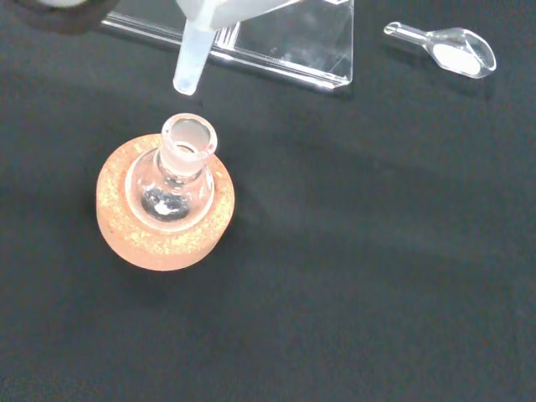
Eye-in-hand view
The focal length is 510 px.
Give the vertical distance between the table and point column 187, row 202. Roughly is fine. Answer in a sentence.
It's 38 millimeters up.
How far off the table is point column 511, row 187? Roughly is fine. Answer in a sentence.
Its height is 0 millimeters.
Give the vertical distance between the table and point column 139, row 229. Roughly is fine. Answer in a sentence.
It's 28 millimeters up.
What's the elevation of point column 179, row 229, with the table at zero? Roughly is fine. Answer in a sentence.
It's 28 millimeters up.
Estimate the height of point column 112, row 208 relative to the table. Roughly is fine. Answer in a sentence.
It's 29 millimeters up.
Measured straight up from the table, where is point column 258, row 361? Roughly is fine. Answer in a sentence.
It's 0 millimeters up.
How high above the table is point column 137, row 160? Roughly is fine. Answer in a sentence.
Its height is 39 millimeters.
